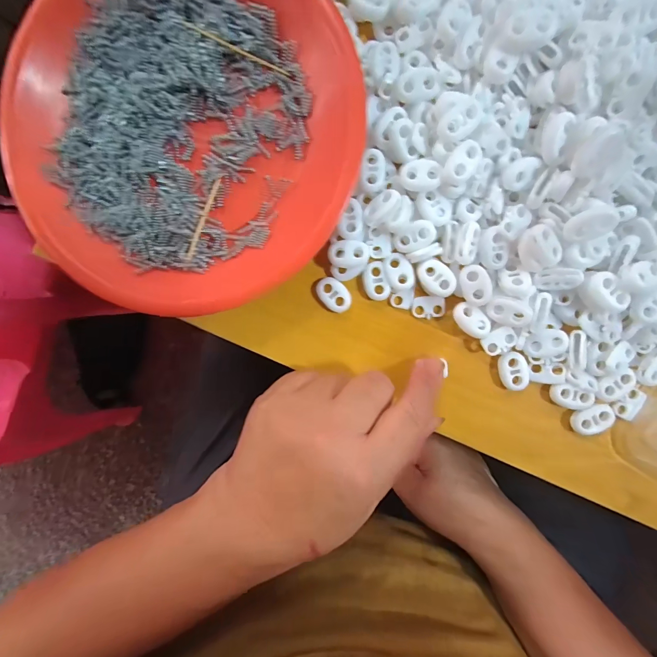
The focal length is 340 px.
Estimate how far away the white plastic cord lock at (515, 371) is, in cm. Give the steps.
Edge pixels: (513, 351), (513, 391)
True size: about 2.2 cm
Size in the image = 391 - 351 = 40 px
Depth = focal length * true size / size in the image = 340 * 2.2 / 40 = 18.7 cm
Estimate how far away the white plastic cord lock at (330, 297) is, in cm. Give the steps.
Edge pixels: (319, 280), (348, 309)
True size: about 2.4 cm
Size in the image = sqrt((348 - 319)^2 + (309 - 280)^2) = 41 px
Depth = focal length * true size / size in the image = 340 * 2.4 / 41 = 19.9 cm
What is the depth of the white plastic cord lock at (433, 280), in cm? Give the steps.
Edge pixels: (417, 278), (456, 278)
True size: about 2.1 cm
Size in the image = 456 - 417 = 39 px
Depth = focal length * true size / size in the image = 340 * 2.1 / 39 = 18.3 cm
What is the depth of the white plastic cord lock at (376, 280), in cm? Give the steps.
Edge pixels: (370, 262), (382, 301)
True size: about 2.3 cm
Size in the image = sqrt((382 - 370)^2 + (301 - 262)^2) = 41 px
Depth = focal length * true size / size in the image = 340 * 2.3 / 41 = 19.1 cm
